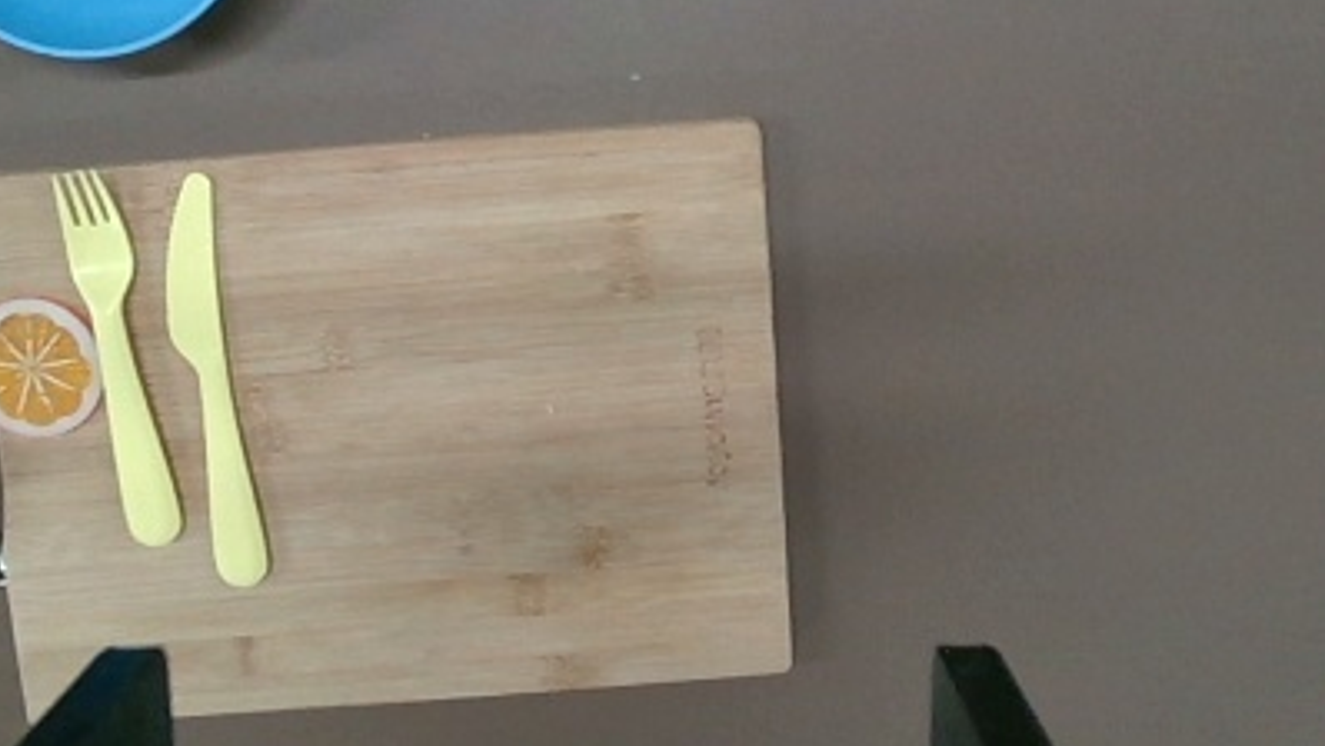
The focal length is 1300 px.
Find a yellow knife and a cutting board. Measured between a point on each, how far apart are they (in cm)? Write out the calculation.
Yellow knife: at (194, 254), depth: about 52.3 cm
Cutting board: at (504, 341), depth: about 52.9 cm
Offset in the image plane: about 13.0 cm
Depth offset = 52.9 - 52.3 = 0.6 cm
Distance = sqrt(offset in the image plane^2 + depth offset^2) = sqrt(13.0^2 + 0.6^2) = 13.0 cm
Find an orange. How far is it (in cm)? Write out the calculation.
Position in the image: (31, 364)
Opposite edges: (31, 301), (31, 434)
Size in the image = 434 - 301 = 133 px
True size: about 5.6 cm
Distance from the camera = focal length * true size / size in the image = 1300 * 5.6 / 133 = 54.7 cm
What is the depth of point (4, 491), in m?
0.537
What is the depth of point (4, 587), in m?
0.555
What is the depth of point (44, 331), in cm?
52.4
